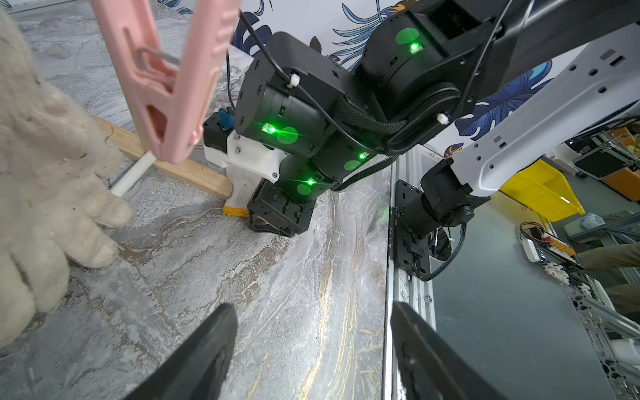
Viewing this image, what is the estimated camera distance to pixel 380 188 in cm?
49.0

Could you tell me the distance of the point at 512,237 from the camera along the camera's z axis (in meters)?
0.58

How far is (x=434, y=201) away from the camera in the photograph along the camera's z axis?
1.257 ft

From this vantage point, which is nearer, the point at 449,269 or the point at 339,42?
the point at 449,269

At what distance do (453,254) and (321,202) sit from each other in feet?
0.82

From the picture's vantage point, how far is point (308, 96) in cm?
15.6

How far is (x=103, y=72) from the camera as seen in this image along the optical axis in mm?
364

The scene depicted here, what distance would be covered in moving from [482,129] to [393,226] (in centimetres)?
41.6

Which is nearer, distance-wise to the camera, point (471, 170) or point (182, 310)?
point (182, 310)

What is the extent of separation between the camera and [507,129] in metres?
0.30

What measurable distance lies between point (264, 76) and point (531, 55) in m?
0.19

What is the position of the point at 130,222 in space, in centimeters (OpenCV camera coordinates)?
(-22.2, 3.7, 26.8)

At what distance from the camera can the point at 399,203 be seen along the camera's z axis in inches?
18.60

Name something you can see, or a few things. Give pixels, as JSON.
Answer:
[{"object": "pink peg", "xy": [166, 86]}]

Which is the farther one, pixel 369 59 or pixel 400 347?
pixel 369 59

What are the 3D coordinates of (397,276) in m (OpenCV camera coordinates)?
(0.138, 0.139, 0.378)

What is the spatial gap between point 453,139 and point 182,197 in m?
0.70

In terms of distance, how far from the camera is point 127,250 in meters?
0.25
